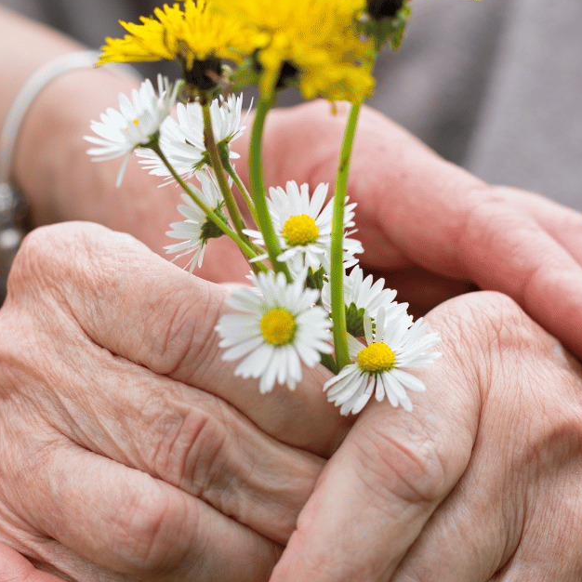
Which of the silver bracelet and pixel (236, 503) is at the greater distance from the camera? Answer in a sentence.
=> For the silver bracelet versus pixel (236, 503), the deeper object is the silver bracelet.
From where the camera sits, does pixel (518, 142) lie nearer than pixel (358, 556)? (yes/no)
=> No
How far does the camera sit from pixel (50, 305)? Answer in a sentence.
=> From the viewpoint of this photo, pixel (50, 305) is 17.4 cm away.
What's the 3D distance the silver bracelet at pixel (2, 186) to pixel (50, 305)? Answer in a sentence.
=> A straight line from the silver bracelet at pixel (2, 186) to pixel (50, 305) would be 11.2 cm long.
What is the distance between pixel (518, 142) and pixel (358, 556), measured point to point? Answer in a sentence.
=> A straight line from pixel (518, 142) to pixel (358, 556) would be 17.3 cm long.
